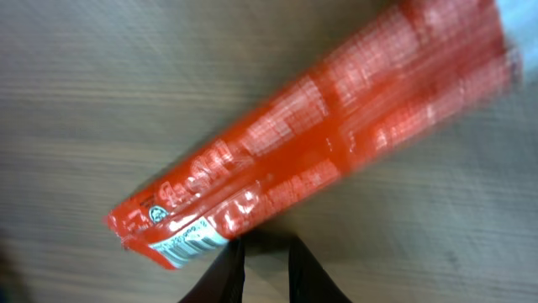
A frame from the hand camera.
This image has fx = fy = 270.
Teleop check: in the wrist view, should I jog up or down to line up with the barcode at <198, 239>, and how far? 11 millimetres up
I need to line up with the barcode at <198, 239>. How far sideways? 21 millimetres to the left
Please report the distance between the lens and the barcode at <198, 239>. Approximately 84 millimetres
